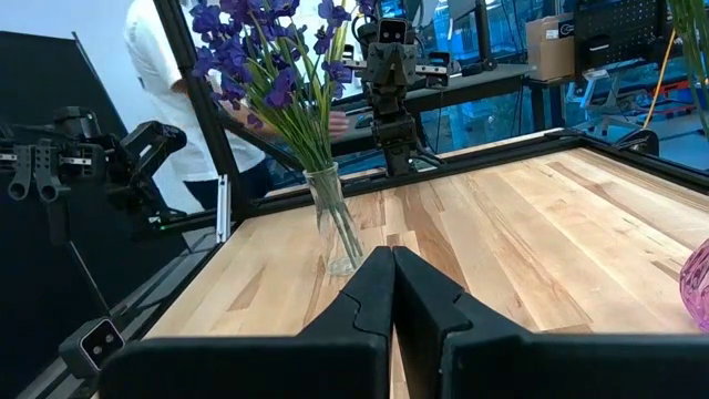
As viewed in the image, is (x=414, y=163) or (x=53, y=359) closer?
(x=414, y=163)

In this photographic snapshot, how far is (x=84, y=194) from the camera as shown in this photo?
7.424 feet

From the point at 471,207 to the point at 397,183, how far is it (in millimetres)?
214

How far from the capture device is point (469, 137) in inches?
131.43

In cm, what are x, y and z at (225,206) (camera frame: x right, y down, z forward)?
(-27.9, 1.5, 74.2)

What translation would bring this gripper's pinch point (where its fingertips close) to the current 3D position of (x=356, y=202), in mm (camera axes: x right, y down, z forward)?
(-20, -13, 620)

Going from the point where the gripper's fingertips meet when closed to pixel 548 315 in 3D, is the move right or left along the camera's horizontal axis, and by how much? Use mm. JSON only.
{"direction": "right", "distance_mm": 160}

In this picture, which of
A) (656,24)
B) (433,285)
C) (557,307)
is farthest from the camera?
(656,24)

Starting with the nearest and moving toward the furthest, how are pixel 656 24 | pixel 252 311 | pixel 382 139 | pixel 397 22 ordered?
pixel 252 311 < pixel 397 22 < pixel 382 139 < pixel 656 24

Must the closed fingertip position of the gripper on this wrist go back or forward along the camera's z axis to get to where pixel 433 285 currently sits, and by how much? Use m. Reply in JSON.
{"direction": "back", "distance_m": 0.031}

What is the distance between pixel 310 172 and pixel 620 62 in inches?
91.25

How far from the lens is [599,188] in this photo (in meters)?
0.532

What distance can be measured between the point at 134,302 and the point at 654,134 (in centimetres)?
287.8

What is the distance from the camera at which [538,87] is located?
226.7 cm

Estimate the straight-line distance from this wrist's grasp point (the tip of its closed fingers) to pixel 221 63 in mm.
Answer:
323

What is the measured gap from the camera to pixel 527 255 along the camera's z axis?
419mm

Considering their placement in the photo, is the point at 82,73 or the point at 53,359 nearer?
the point at 53,359

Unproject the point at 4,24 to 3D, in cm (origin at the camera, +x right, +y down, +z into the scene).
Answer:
(-206.0, -100.8, 207.7)

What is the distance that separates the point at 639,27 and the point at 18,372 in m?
3.647

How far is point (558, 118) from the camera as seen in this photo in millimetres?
3306

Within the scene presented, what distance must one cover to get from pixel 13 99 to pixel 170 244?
139.7 centimetres

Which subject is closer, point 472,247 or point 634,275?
point 634,275

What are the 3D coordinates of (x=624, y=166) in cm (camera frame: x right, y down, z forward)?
(42.8, -5.3, 58.1)

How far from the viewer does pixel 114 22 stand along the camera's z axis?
2.735m

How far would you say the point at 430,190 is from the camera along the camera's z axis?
696mm

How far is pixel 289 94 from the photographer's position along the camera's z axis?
0.376m

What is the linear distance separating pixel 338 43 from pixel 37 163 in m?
0.579
